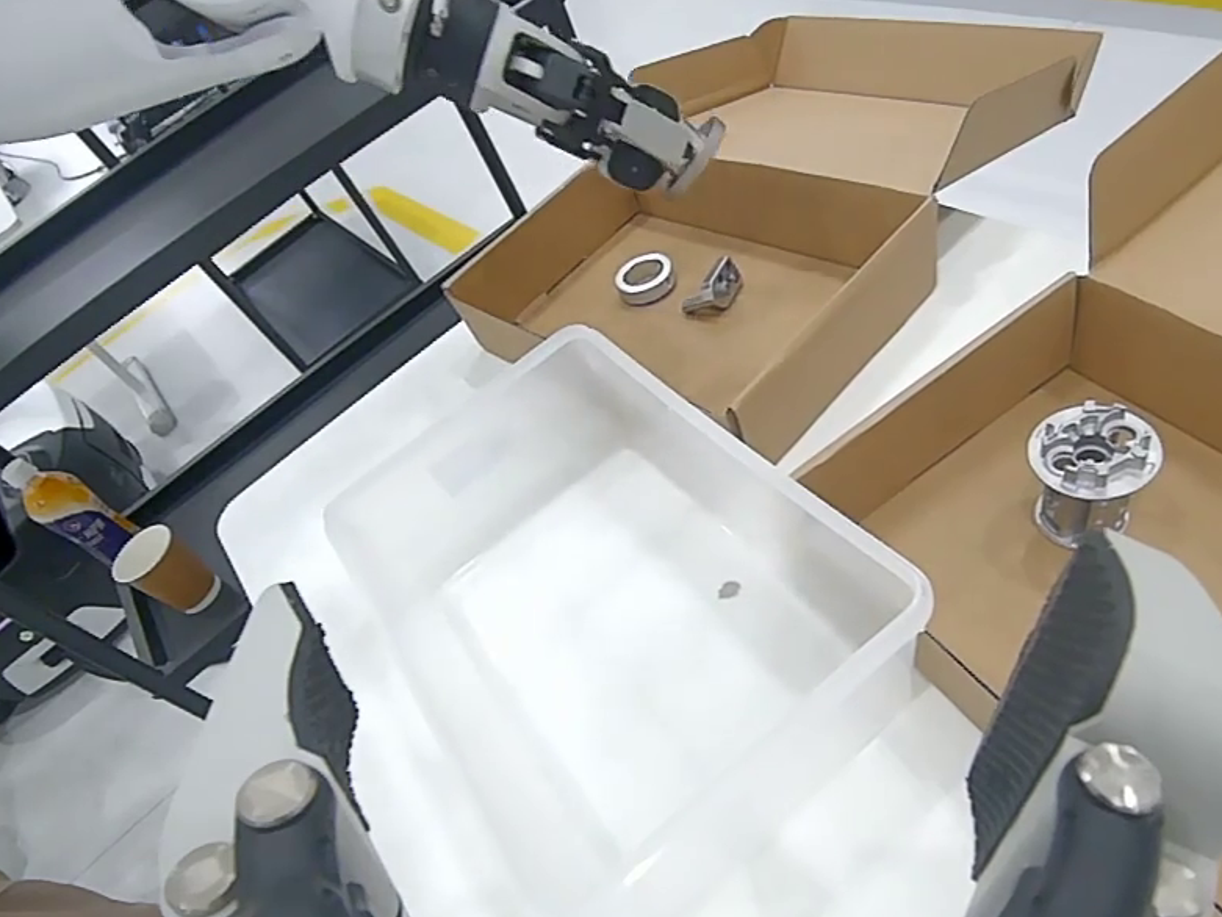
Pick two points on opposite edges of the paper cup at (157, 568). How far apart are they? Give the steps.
Physical size ≈ 11.3 cm
Opposite edges: (129, 542), (201, 610)
Apparent size = √((201 − 129)² + (610 − 542)²) = 99 px
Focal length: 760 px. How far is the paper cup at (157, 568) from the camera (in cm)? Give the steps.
Depth = focal length × physical size ÷ apparent size = 760 × 11.3 ÷ 99 = 86.7 cm
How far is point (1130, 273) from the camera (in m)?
0.40
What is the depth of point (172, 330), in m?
2.13
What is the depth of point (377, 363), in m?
1.11
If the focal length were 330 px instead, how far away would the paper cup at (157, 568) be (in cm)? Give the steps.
Depth = focal length × physical size ÷ apparent size = 330 × 11.3 ÷ 99 = 37.7 cm
